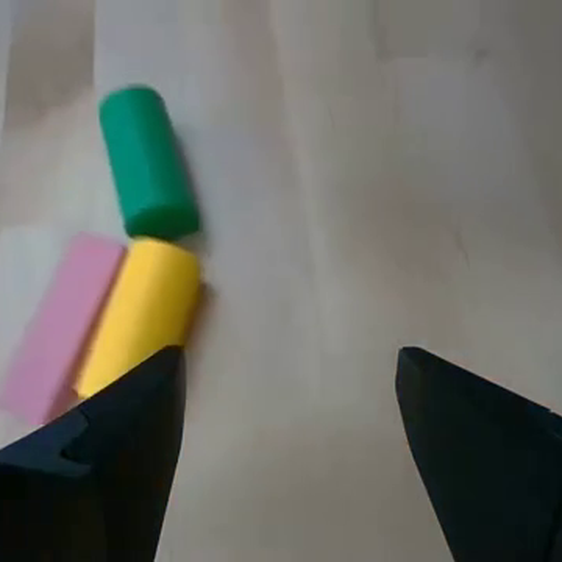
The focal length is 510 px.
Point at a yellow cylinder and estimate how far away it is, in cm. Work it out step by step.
Location: (145, 317)
Opposite edges: (104, 311), (183, 344)
Span in pixels = sqrt((183 - 104)^2 + (344 - 311)^2) = 86 px
Actual span: about 3.1 cm
Depth = focal length * actual span / span in pixels = 510 * 3.1 / 86 = 18.4 cm
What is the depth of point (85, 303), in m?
0.194
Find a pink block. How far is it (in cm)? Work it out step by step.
Location: (35, 392)
Opposite edges: (24, 420), (98, 236)
Span in pixels = sqrt((98 - 24)^2 + (420 - 236)^2) = 198 px
Actual span: about 7.5 cm
Depth = focal length * actual span / span in pixels = 510 * 7.5 / 198 = 19.3 cm
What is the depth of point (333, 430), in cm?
17.9
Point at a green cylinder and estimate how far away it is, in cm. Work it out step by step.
Location: (160, 211)
Opposite edges: (113, 175), (181, 154)
Span in pixels = sqrt((181 - 113)^2 + (175 - 154)^2) = 71 px
Actual span: about 2.8 cm
Depth = focal length * actual span / span in pixels = 510 * 2.8 / 71 = 20.1 cm
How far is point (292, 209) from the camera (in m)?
0.211
